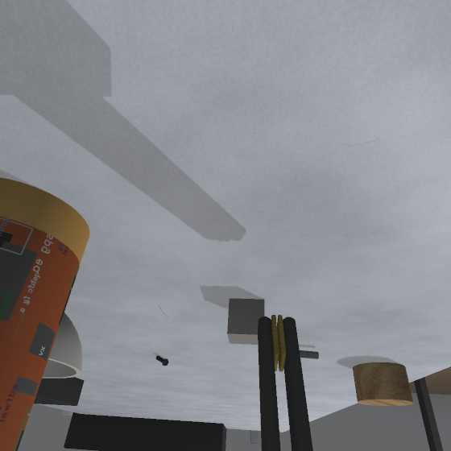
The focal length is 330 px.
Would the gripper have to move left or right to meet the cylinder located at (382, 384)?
right
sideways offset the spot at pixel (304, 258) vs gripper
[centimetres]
1.3 cm to the right
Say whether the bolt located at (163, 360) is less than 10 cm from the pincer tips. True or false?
false
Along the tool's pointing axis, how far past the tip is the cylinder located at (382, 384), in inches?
about 2.4 in
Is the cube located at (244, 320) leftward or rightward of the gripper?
left
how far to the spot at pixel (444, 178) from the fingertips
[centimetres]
about 8.3 cm
